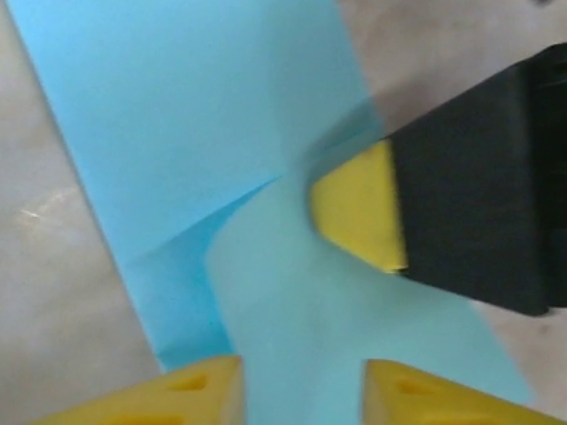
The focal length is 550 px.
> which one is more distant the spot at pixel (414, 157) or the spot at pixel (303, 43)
The spot at pixel (303, 43), by depth.
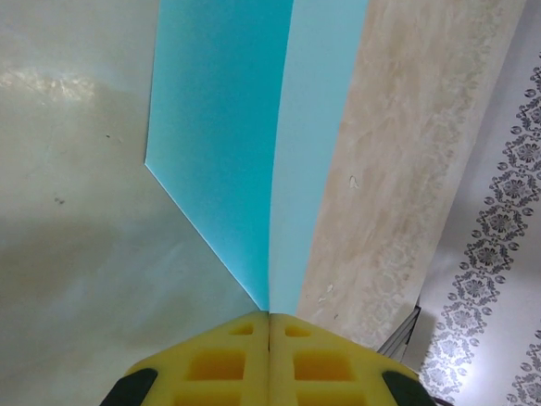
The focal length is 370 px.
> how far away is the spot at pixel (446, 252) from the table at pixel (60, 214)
Looks like 67.3 cm.
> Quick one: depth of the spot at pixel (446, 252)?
64.4 cm, roughly.
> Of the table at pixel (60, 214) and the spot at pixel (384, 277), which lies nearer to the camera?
The closer one is the table at pixel (60, 214).
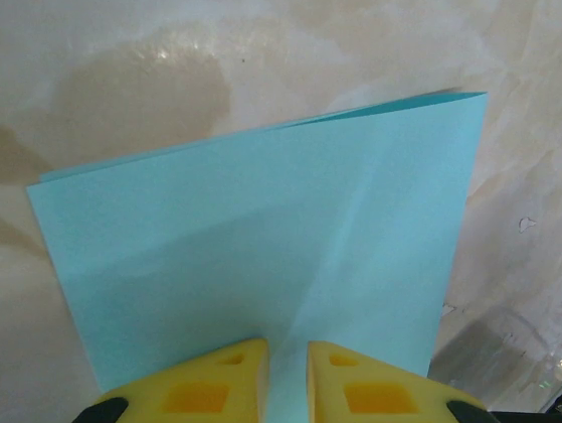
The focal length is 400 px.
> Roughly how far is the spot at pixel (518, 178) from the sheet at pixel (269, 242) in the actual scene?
About 10.9 cm.
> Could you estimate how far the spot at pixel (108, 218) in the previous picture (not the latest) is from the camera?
9.0 cm.
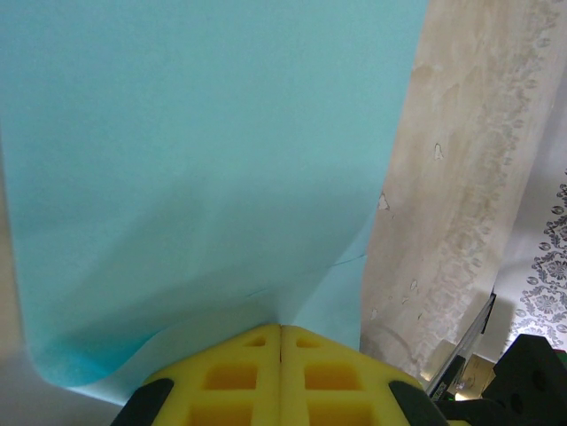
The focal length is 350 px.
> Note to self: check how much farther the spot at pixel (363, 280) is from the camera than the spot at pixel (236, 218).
The spot at pixel (363, 280) is farther by 6.2 cm.
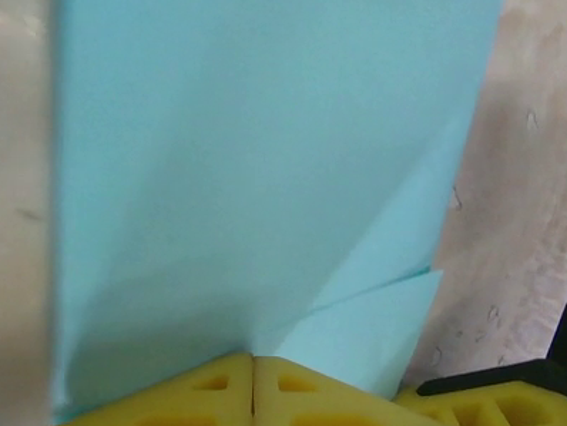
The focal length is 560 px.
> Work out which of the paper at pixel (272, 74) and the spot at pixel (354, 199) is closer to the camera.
The paper at pixel (272, 74), I think.
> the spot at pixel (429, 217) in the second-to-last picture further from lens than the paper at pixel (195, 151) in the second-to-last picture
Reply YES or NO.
YES
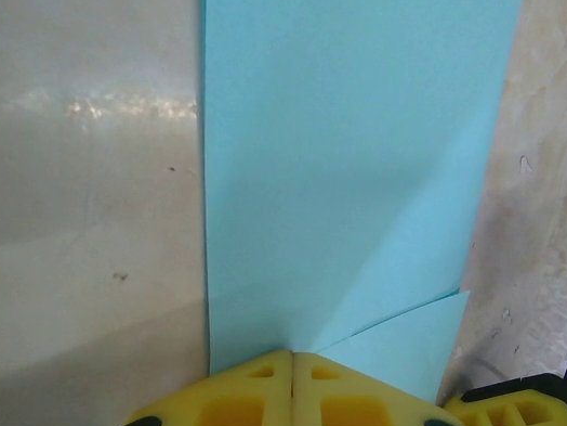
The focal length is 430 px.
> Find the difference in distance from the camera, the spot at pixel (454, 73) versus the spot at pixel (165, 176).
The gap is 5.2 cm.
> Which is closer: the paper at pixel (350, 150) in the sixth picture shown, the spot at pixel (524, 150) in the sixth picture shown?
Looks like the paper at pixel (350, 150) in the sixth picture shown.
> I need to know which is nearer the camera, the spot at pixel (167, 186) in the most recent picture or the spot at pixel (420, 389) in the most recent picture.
The closer one is the spot at pixel (167, 186) in the most recent picture.
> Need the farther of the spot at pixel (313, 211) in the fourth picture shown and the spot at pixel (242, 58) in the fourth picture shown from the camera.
The spot at pixel (313, 211) in the fourth picture shown lies farther out.
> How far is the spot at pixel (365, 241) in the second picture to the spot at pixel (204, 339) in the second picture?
20.9 cm or so.
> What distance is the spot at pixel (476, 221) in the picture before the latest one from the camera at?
Looks like 16.7 cm.
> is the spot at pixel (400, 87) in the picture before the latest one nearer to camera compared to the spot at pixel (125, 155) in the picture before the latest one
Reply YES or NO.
NO
